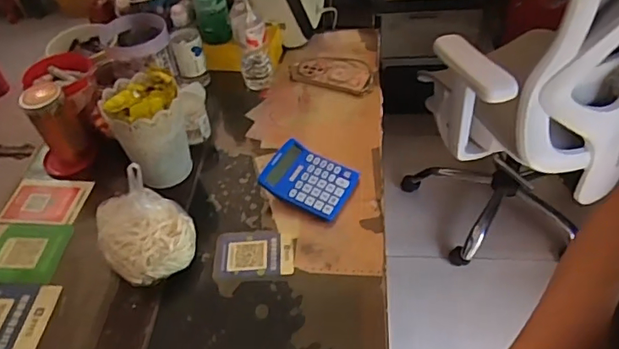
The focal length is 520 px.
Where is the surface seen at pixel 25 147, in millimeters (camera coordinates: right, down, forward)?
(-1271, -119, 2309)

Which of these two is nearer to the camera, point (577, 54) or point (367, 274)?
point (367, 274)

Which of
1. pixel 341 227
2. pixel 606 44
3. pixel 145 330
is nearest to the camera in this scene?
pixel 145 330

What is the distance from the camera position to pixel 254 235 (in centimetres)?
85.1

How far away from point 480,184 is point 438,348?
1.823 ft

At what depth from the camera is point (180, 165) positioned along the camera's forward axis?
92.7 cm

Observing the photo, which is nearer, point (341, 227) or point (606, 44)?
point (341, 227)

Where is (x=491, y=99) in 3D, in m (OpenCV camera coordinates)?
(0.409, -0.168, 1.156)

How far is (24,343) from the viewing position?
29.51 inches

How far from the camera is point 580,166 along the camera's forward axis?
1.292 metres

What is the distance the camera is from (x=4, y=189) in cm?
211.5

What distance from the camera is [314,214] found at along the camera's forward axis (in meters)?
0.853

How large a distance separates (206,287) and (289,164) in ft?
0.826

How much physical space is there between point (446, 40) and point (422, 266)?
72.3 cm

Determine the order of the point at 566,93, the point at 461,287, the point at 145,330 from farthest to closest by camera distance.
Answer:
the point at 461,287
the point at 566,93
the point at 145,330

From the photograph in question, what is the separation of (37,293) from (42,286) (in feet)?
0.040

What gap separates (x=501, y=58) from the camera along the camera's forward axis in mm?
1651

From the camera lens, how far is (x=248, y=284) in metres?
0.787

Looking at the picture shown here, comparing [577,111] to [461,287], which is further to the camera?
[461,287]

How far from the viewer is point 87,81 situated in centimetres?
96.1

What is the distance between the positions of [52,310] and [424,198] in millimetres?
1282

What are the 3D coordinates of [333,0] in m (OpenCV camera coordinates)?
(0.067, -0.480, 1.424)

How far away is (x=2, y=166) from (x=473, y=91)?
199.2 centimetres
